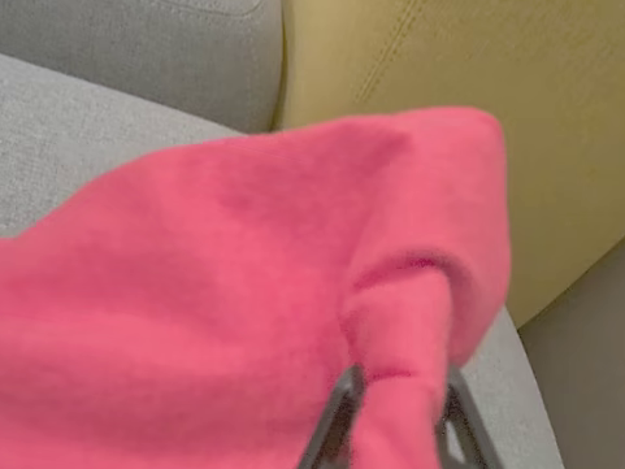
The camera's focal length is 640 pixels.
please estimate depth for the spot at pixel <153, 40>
47.4 cm
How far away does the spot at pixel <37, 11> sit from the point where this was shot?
44.0 cm
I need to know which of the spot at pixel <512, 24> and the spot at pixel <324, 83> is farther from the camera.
the spot at pixel <324, 83>
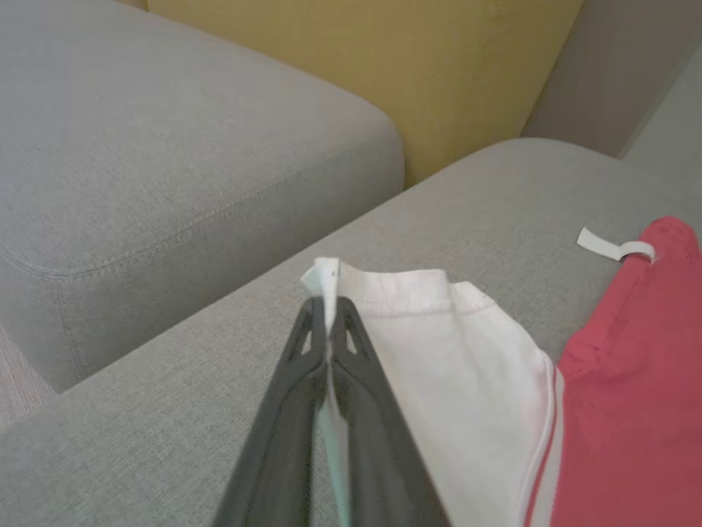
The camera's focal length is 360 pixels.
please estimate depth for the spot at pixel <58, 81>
45.1 cm
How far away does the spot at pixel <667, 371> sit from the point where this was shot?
20.9 cm
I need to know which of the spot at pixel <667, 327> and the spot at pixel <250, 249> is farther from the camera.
the spot at pixel <250, 249>
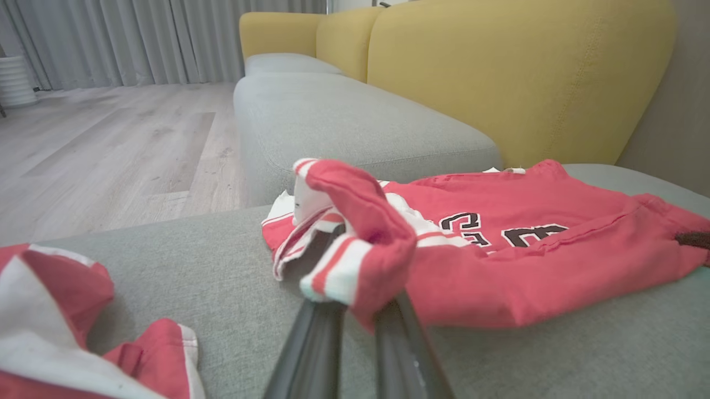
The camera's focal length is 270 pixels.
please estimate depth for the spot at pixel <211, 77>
297.7 cm
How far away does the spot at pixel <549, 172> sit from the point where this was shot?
37.5 cm
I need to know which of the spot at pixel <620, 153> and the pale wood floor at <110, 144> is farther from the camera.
the pale wood floor at <110, 144>
